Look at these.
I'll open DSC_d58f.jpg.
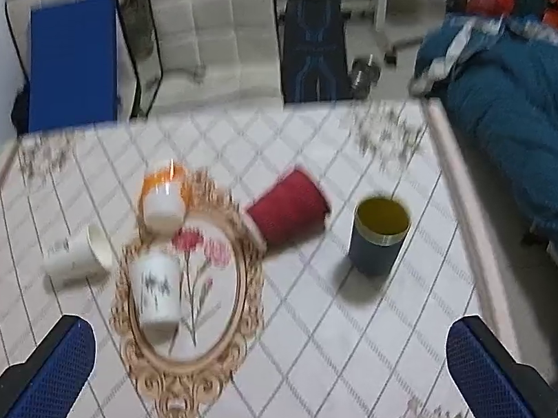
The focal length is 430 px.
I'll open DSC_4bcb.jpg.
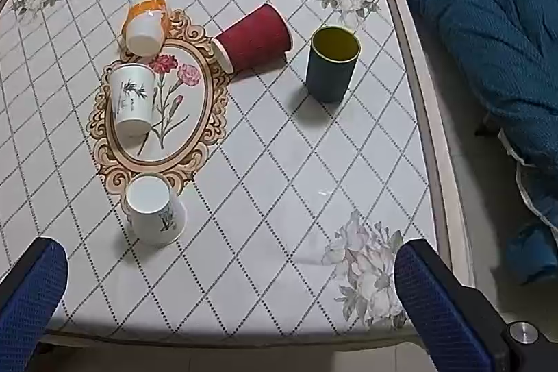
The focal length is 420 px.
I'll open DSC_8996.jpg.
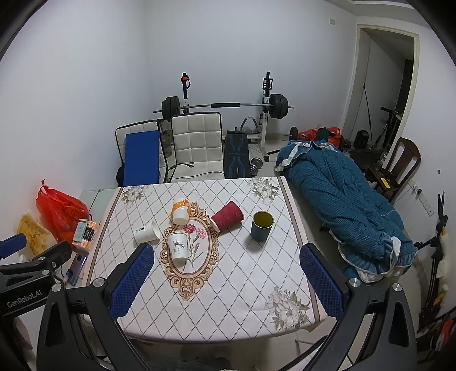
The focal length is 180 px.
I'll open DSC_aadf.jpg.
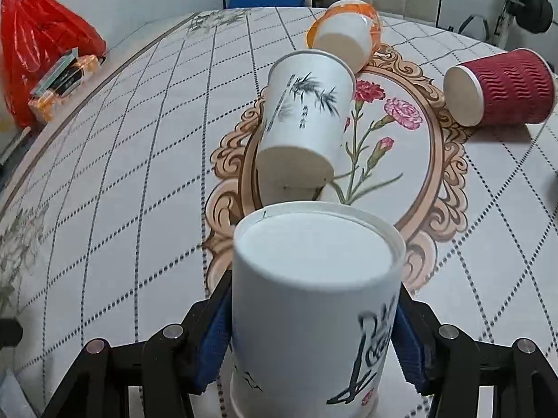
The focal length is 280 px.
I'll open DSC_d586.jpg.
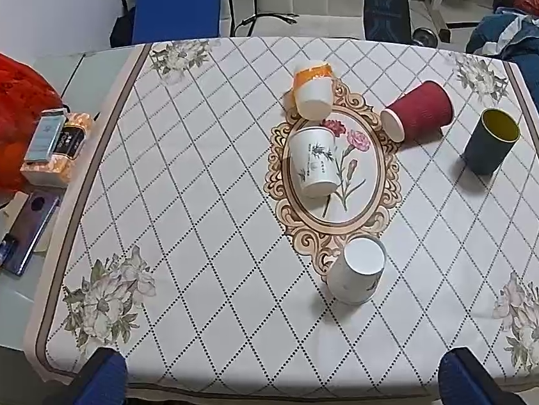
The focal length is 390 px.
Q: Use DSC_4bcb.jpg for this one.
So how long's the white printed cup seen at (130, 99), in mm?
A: Around 112 mm, longest side.
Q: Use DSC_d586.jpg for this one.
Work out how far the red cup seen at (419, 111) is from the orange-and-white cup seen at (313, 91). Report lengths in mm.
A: The distance is about 183 mm.
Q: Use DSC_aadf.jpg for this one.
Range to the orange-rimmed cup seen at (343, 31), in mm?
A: Roughly 249 mm.
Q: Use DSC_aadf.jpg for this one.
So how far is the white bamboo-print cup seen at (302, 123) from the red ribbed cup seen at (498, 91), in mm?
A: The distance is about 190 mm.
